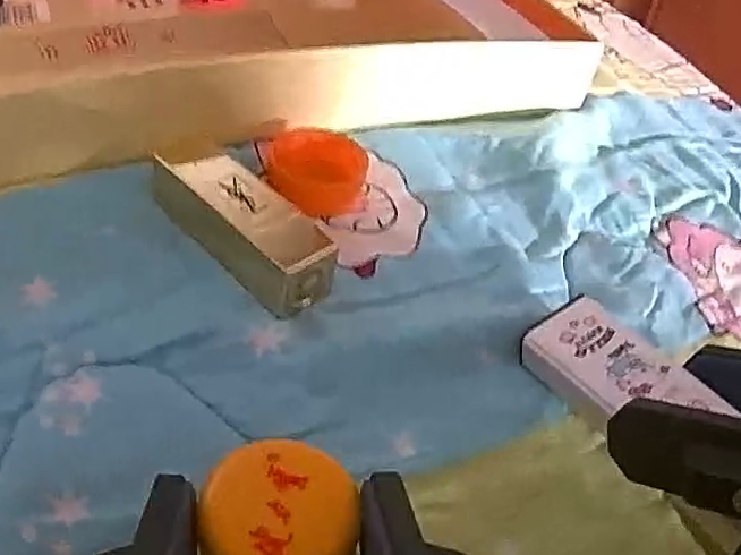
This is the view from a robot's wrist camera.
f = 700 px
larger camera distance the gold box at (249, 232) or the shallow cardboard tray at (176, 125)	the shallow cardboard tray
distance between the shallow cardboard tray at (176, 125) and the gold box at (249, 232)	5.7cm
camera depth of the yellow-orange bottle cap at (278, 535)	11.4cm
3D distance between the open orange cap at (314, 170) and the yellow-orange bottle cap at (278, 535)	12.1cm
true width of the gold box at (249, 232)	2.4cm
